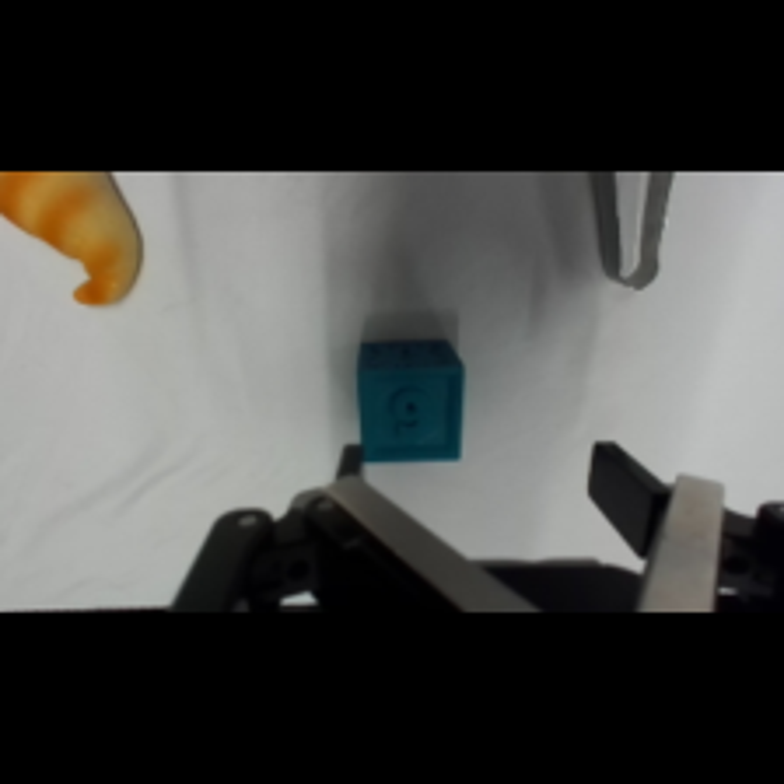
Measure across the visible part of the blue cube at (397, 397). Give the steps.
Actual size ≈ 5.4 cm
Edges: (358, 397), (460, 397)
Apparent size = 460 − 358 = 102 px
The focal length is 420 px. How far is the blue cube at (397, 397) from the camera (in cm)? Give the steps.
Distance from the camera = focal length × actual size ÷ apparent size = 420 × 5.4 ÷ 102 = 22.2 cm
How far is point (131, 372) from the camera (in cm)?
26.5
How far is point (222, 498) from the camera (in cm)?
30.2
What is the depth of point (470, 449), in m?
0.294
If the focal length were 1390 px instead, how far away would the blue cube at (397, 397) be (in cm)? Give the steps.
Distance from the camera = focal length × actual size ÷ apparent size = 1390 × 5.4 ÷ 102 = 73.6 cm
